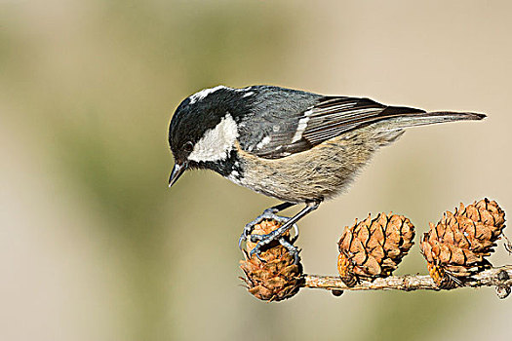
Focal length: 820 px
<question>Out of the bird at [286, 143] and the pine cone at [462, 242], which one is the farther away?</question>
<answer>bird</answer>
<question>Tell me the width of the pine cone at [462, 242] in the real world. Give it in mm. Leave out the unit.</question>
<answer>19</answer>
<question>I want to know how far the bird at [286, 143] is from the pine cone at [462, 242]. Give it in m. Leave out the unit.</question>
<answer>0.111</answer>
